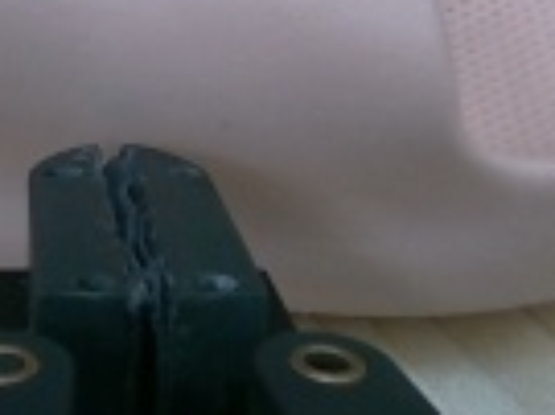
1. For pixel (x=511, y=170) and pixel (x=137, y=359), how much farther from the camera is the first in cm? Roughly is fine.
4 centimetres
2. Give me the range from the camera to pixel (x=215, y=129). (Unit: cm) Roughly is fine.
9 centimetres
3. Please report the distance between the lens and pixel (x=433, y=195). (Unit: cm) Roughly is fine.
12 centimetres
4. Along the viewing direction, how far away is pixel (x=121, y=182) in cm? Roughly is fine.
9 centimetres
